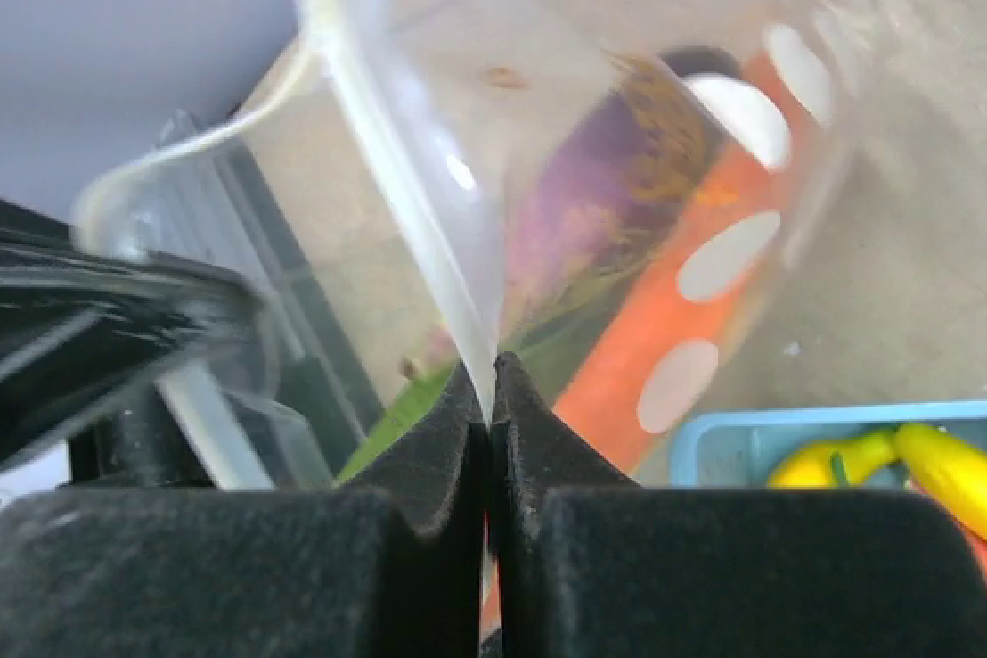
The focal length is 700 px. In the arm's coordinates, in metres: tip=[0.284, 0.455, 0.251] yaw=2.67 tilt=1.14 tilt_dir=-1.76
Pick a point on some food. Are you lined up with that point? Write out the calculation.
Food: pixel (864, 453)
Going straight down, the gripper lands at: (739, 388)
Error right in the image ≈ 0.055 m
Error up in the image ≈ -0.029 m
Image right, in the arm's axes = (cos(yaw), sin(yaw)) = (cos(2.67), sin(2.67)) = (-0.891, 0.454)
Image up, in the arm's axes = (-sin(yaw), cos(yaw)) = (-0.454, -0.891)
Move = error right × image right + error up × image up = 0.055 × (-0.891, 0.454) + (-0.029) × (-0.454, -0.891) = (-0.036, 0.051) m
Target = tip + move = (0.284, 0.455) + (-0.036, 0.051) = (0.248, 0.506) m
Distance to move = √((-0.036)² + 0.051²) = 0.062 m
Lined up (within 0.02 m)? 0.062 ≥ 0.02, so no
